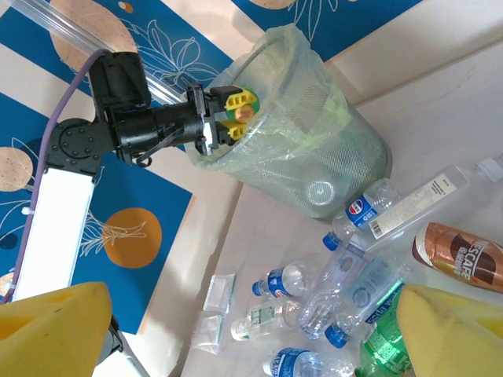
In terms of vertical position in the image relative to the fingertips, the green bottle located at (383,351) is further down.
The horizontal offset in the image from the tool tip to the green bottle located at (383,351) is 0.158 m to the right.
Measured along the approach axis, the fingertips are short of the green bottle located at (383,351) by 0.175 m.
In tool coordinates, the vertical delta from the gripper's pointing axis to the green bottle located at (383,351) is 0.271 m down.
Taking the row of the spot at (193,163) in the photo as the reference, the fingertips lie below it.
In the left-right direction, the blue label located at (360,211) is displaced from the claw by 0.175 m to the right.
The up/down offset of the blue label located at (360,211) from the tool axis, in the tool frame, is 0.187 m down.
